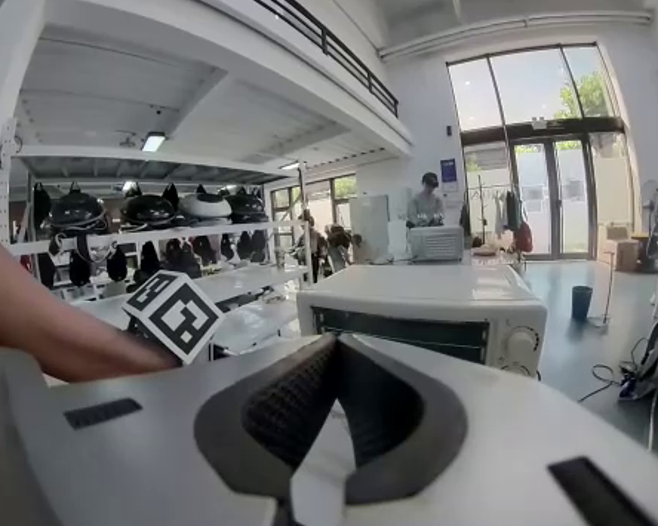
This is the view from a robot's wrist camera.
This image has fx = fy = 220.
Q: How far away does the spot at pixel x=538, y=131 sit from the point where this was shot?
A: 9.1ft
Q: What is the depth value of the spot at pixel x=458, y=92?
A: 11.3ft
Q: need distance the oven at x=430, y=307 to the spot at pixel x=474, y=62
A: 19.2ft
